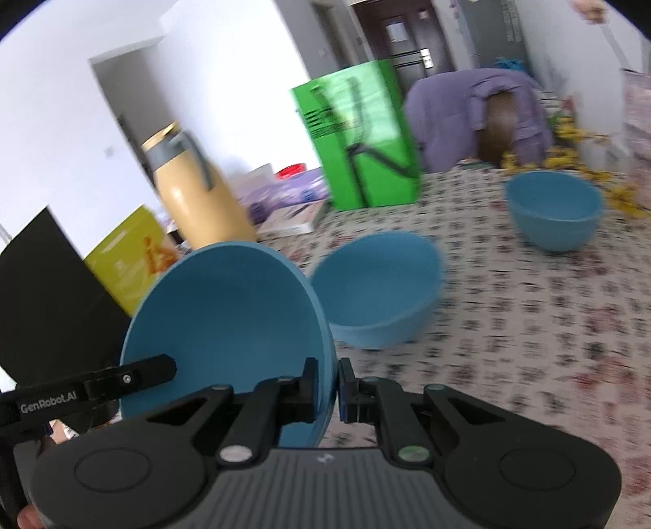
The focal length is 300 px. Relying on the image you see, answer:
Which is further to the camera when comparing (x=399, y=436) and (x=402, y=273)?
(x=402, y=273)

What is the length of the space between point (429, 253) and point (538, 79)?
106.05 inches

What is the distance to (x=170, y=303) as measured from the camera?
17.1cm

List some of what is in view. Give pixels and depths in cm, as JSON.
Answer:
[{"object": "small blue bowl", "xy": [553, 210], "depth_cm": 34.4}, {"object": "medium blue bowl", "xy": [379, 301], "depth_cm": 36.2}, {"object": "patterned tablecloth", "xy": [529, 346], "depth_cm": 25.1}]

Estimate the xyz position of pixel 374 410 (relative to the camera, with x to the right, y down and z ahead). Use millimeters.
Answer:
(15, 37, 91)

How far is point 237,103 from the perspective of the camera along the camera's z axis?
2583mm

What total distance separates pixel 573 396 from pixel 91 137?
10.305 feet

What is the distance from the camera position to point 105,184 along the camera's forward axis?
2009mm

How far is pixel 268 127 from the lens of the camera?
2.70 metres

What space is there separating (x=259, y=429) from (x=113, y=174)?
2973mm

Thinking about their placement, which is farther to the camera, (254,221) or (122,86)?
(122,86)

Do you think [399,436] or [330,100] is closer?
[399,436]

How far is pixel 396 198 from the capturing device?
53.8 cm

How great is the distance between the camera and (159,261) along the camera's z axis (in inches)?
23.60

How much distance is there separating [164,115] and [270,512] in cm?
422.6

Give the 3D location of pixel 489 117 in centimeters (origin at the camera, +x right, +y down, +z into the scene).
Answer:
(57.4, -62.4, 82.5)

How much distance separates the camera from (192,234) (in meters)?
0.56

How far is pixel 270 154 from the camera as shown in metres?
2.95
